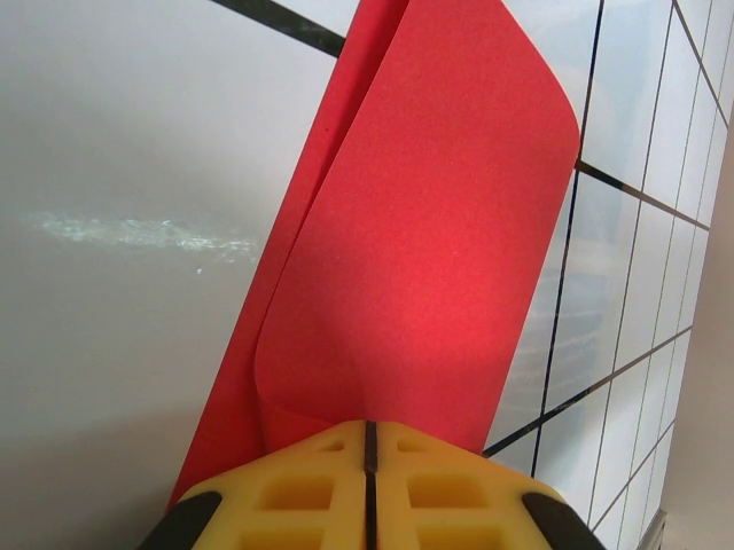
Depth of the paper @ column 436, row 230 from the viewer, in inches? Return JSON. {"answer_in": 4.2}
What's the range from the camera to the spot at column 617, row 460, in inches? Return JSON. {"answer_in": 11.6}
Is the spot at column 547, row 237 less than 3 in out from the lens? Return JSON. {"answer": false}
